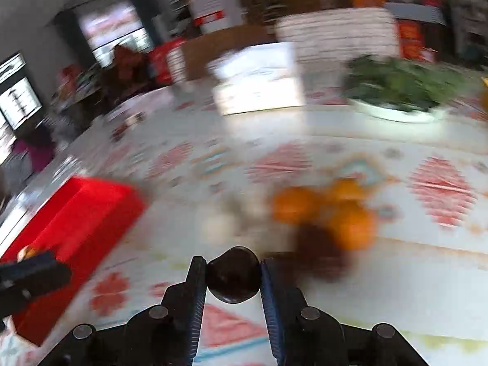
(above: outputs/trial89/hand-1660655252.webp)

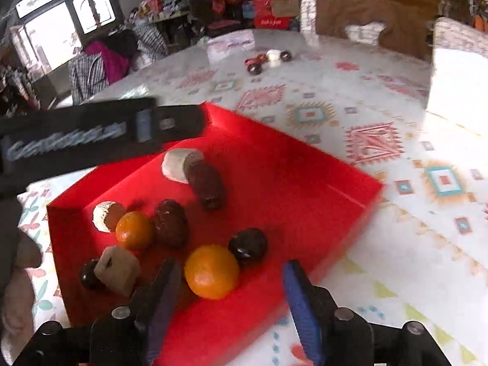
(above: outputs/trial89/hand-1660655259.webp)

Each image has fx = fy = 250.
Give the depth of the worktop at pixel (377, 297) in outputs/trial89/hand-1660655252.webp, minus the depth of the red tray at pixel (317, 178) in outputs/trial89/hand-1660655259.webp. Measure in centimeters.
-7.3 cm
